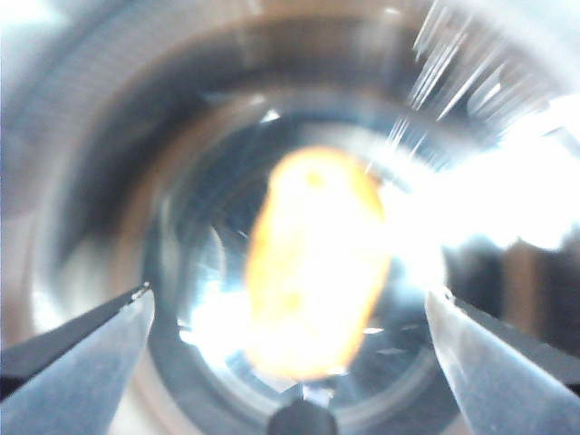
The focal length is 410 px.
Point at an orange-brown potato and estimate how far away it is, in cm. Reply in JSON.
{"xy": [313, 273], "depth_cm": 15.6}
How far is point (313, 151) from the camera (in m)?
0.211
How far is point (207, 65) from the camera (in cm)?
18.9
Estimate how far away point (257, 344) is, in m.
0.156
